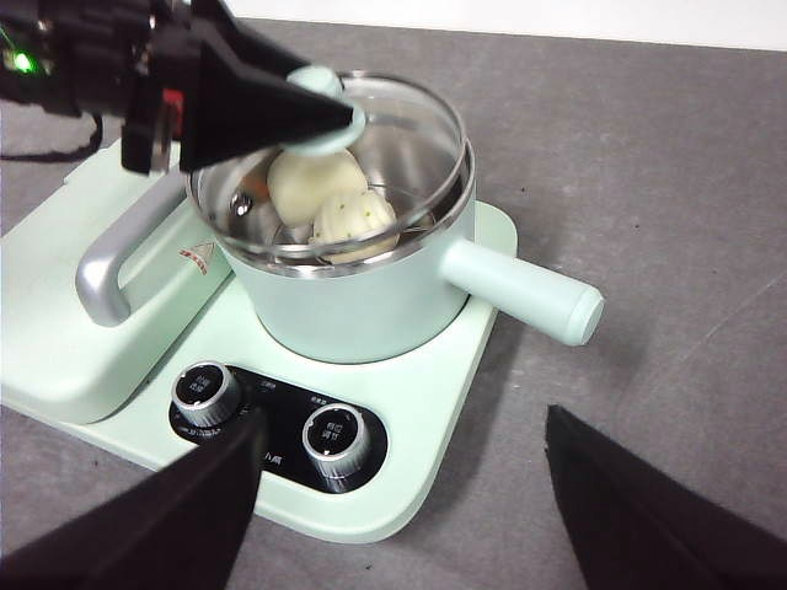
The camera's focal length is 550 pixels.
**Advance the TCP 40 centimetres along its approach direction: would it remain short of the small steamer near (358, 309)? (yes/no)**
no

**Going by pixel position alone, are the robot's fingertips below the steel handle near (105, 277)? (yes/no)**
yes

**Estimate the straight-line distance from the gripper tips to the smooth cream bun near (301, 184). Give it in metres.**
0.257 metres

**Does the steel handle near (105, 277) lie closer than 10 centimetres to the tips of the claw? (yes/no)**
no

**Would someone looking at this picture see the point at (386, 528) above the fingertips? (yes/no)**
no

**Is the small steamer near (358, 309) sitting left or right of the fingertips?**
left

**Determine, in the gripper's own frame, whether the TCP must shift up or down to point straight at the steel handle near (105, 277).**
down

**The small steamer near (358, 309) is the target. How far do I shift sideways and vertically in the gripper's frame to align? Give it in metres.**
left: 0.025 metres; down: 0.044 metres

